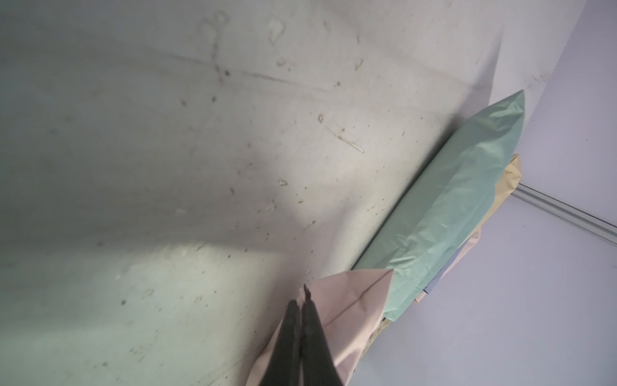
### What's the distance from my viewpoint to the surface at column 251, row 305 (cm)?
11.6 centimetres.

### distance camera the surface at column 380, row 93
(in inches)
3.7 inches.

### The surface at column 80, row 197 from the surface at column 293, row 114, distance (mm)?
57 millimetres.

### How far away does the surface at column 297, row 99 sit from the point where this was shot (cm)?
6.9 centimetres.

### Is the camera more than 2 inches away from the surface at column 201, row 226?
Yes.

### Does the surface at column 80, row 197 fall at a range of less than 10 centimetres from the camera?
Yes.

